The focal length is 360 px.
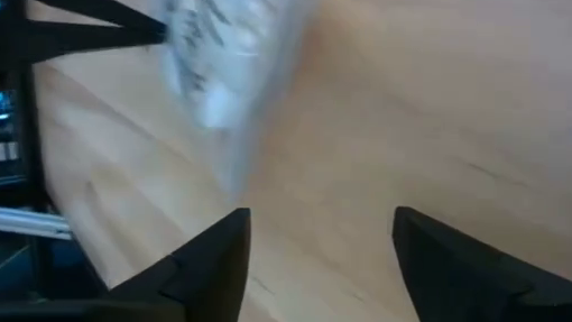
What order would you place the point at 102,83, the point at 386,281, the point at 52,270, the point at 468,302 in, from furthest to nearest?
the point at 52,270 > the point at 102,83 > the point at 386,281 > the point at 468,302

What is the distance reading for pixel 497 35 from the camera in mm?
85

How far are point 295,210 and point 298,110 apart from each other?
0.039 m

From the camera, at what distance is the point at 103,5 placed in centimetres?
14.7

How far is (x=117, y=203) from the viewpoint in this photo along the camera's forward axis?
0.303 meters

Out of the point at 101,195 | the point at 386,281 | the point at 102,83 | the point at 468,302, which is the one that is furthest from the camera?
the point at 101,195

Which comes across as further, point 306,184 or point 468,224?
point 306,184

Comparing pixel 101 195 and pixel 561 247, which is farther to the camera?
pixel 101 195

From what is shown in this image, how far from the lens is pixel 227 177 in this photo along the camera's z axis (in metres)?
0.177

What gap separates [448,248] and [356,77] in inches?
2.38

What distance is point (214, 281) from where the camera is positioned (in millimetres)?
72

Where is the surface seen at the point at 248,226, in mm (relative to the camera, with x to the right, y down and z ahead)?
(-10, 18, 103)

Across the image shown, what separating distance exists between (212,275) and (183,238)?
16.1 cm

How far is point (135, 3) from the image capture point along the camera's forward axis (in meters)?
0.226

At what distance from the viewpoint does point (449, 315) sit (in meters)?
0.076

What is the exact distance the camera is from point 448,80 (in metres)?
0.095

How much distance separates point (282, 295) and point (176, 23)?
12.1 cm

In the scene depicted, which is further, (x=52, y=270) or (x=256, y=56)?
(x=52, y=270)

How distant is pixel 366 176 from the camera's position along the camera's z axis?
0.387 ft

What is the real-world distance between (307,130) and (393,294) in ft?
0.206

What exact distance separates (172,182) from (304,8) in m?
0.139

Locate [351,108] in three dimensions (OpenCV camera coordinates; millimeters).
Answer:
(21, -17, 118)

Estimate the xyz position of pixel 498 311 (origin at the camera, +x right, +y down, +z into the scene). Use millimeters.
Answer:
(36, 26, 61)
